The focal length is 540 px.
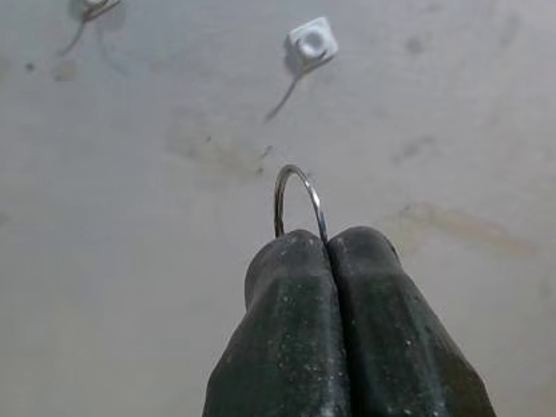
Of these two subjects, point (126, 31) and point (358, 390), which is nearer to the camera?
point (358, 390)

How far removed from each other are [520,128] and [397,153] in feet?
0.450

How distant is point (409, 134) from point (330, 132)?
88 millimetres

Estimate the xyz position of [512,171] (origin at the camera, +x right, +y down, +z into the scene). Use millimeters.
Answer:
(265, -41, 612)

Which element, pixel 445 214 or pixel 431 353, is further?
pixel 445 214

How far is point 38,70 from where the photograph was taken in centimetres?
59.7

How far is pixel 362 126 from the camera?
60.7cm

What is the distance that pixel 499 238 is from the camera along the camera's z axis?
2.051 ft

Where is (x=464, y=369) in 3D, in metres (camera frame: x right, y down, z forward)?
(0.022, 0.019, 0.062)

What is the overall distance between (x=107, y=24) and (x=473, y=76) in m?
0.400

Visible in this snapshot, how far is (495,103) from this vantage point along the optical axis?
598 millimetres

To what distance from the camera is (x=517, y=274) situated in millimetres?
630

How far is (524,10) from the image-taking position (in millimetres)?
572

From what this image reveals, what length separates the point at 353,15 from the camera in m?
0.582

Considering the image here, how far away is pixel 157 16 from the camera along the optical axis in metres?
0.586

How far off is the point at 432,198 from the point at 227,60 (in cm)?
27.6

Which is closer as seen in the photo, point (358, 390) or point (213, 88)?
point (358, 390)
